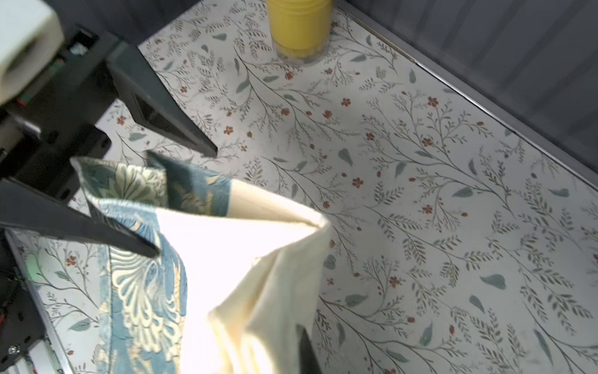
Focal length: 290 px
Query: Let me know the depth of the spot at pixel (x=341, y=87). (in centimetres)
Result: It's roughly 51.8 centimetres from the lens.
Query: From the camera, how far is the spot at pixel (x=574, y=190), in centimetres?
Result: About 44.7 centimetres.
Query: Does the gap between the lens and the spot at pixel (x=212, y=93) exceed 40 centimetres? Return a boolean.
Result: True
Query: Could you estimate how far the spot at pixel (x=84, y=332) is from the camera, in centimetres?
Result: 39.8 centimetres.
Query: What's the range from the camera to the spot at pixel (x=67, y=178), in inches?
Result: Approximately 6.4 inches.
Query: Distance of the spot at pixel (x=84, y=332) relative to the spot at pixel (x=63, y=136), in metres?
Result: roughly 0.374 metres
